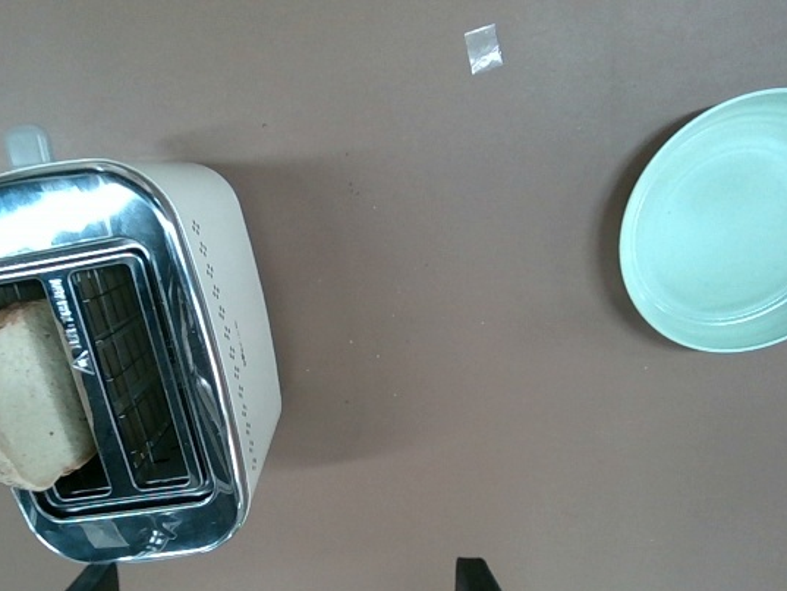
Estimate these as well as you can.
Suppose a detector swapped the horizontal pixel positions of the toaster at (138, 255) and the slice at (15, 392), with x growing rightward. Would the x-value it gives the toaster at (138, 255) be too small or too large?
too small
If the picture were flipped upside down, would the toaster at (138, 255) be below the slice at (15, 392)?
yes
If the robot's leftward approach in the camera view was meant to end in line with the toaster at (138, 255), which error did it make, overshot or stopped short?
stopped short
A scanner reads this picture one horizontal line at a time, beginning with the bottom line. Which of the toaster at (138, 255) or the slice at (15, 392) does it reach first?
the slice
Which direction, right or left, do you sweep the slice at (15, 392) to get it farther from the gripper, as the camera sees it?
left
